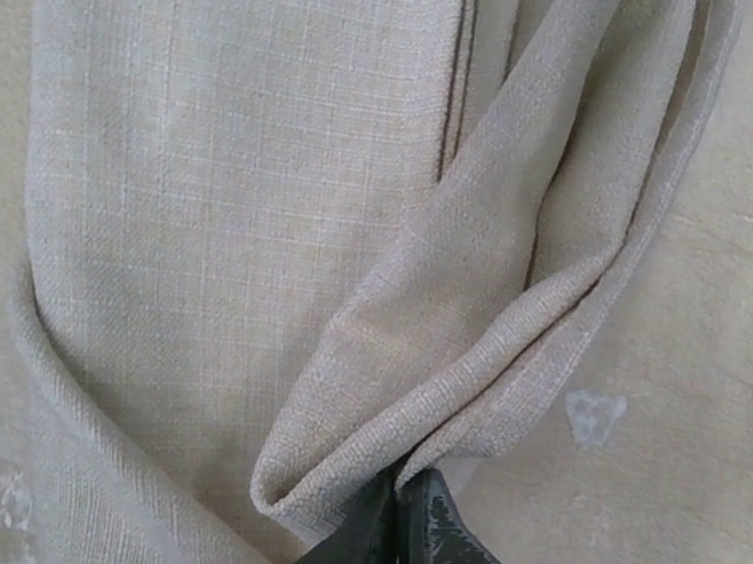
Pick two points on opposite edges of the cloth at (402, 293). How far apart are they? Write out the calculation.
True span: about 13.6 cm
Edges: (16, 293), (617, 293)
Span in the image = 617 - 16 = 601 px
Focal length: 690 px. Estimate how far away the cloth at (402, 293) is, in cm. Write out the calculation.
Depth = focal length * true span / span in the image = 690 * 13.6 / 601 = 15.6 cm
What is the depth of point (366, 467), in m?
0.13
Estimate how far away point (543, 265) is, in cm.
15.9
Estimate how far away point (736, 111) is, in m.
0.18
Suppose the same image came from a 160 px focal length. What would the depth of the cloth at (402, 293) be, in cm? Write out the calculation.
Depth = focal length * true span / span in the image = 160 * 13.6 / 601 = 3.6 cm
